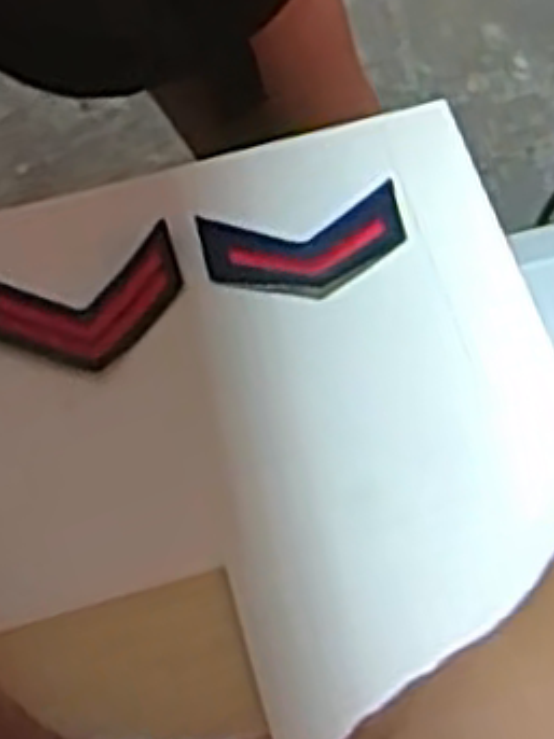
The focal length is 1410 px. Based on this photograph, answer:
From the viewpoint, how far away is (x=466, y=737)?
30.5 cm

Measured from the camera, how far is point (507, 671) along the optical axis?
0.302m

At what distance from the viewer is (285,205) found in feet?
1.488

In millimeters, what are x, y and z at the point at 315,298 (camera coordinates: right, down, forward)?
(12, -22, 438)

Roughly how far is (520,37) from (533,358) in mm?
1016

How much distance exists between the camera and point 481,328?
0.433 metres

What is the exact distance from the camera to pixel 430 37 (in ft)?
4.527

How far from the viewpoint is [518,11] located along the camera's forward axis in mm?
1386

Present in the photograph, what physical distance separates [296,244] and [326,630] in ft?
0.412

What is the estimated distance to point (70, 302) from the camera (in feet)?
1.478

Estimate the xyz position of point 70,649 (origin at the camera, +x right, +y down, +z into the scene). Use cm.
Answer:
(-5.6, 7.5, 39.1)

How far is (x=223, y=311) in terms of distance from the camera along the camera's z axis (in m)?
0.439

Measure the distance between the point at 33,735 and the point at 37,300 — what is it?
14.0cm

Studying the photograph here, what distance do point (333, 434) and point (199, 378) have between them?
4.5cm

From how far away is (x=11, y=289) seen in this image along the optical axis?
0.448 meters

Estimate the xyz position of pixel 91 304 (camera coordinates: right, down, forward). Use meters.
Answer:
(-0.058, -0.021, 0.446)
